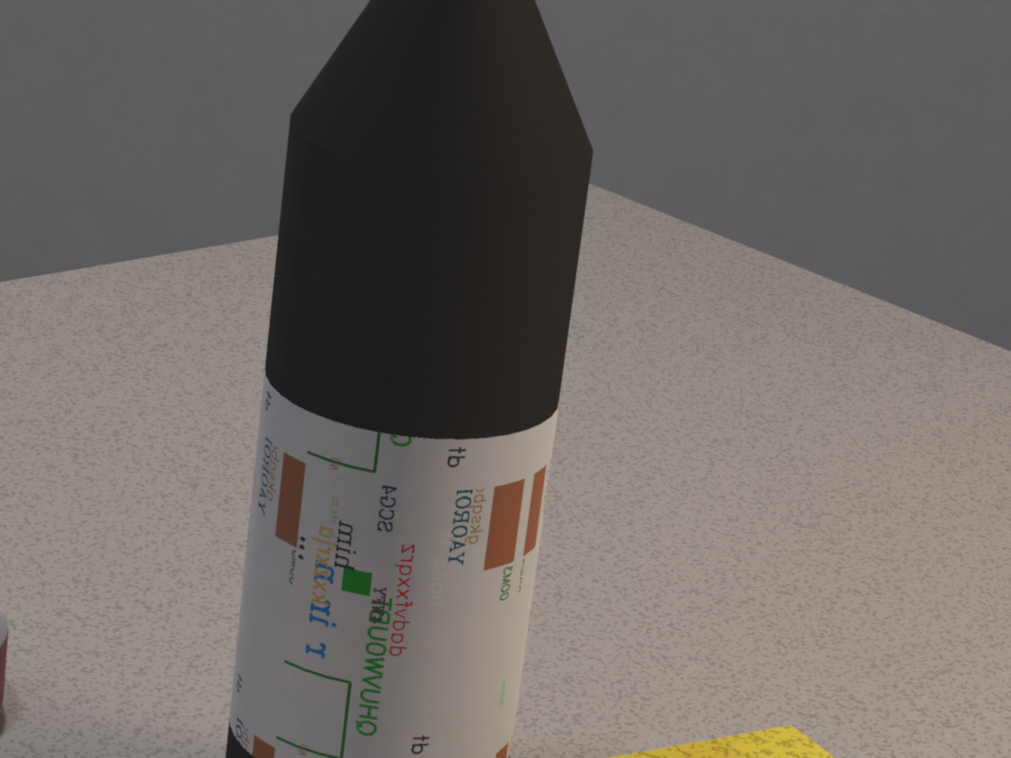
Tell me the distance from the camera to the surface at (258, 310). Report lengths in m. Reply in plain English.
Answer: The camera is 1.40 m from the surface at (258, 310).
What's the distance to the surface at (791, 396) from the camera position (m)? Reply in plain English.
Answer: 1.38 m or so.
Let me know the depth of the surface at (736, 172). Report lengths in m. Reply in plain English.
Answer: It's 3.47 m away.
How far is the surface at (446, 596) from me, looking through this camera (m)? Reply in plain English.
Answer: Approximately 0.87 m.
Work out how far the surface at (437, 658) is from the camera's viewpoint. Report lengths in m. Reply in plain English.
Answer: 0.88 m.
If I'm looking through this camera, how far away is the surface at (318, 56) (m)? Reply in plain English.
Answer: Somewhere near 3.40 m.
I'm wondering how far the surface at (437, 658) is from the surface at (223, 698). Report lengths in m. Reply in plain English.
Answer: My estimate is 0.17 m.
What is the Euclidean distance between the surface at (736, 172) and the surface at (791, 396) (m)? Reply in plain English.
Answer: The distance is about 2.10 m.
